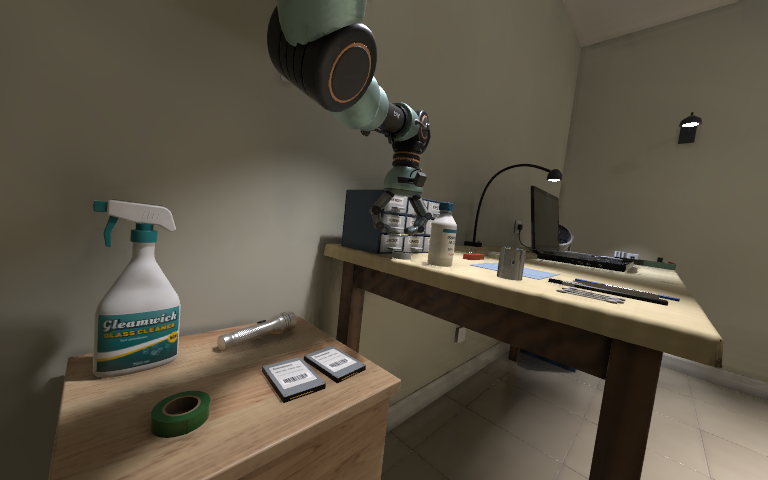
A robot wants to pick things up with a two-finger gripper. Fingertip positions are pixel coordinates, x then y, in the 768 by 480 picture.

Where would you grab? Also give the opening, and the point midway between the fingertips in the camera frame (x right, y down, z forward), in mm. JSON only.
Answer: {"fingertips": [[138, 427], [218, 407]], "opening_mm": 83, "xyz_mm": [-260, 227, 363]}

